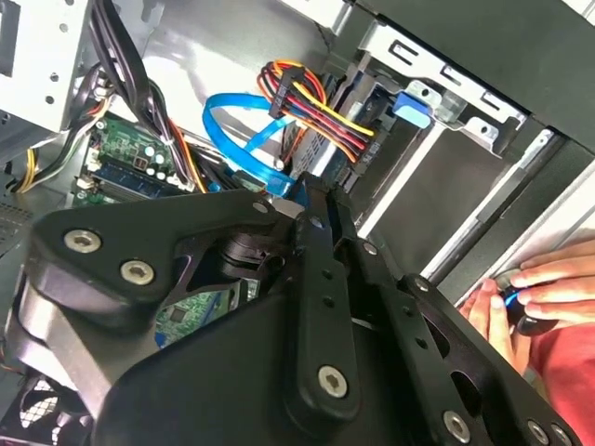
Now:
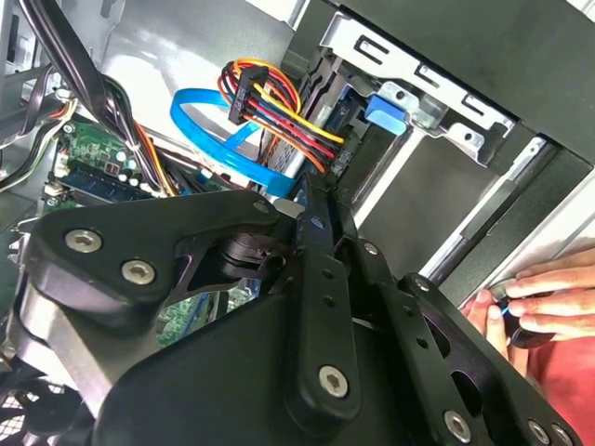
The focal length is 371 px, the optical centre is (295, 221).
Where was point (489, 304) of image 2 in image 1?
[493, 293]
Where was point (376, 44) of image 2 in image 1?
[408, 47]
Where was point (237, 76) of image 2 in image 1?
[278, 75]
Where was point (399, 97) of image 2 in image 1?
[424, 94]
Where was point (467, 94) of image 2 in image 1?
[485, 91]
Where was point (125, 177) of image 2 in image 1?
[152, 171]
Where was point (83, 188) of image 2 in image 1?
[115, 181]
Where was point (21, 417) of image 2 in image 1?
[53, 399]
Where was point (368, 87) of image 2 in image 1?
[396, 86]
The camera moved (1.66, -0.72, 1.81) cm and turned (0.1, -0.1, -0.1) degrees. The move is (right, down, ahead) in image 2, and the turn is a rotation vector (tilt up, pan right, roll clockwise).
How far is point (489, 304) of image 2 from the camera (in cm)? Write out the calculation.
Same point in image 1: (493, 293)
Lens distortion: small
Without the rotation = (493, 293) rotated by (-0.1, 0.1, 0.1) degrees = (494, 294)
Parallax in y = 294 − 304 = -10 px
Pixels from centre = 294 − 221 = 73 px
Depth = (focal length × move down − pixels from centre × move ahead) / parallax = (371 × (-0.72) − 73 × 1.81) / (-10) = (-267.12 − 132.13) / (-10) = -399.25 / (-10) = 39.9 cm
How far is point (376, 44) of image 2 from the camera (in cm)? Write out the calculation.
Same point in image 1: (408, 47)
Lens distortion: small
Without the rotation = (408, 47) rotated by (-0.1, 0.1, 0.1) degrees = (409, 48)
Parallax in x = 409 − 376 = 33 px
Pixels from centre = 409 − 295 = 114 px
Depth = (focal length × move right − pixels from centre × move ahead) / parallax = (371 × 1.66 − 114 × 1.81) / 33 = (615.86 − 206.34) / 33 = 409.52 / 33 = 12.4 cm
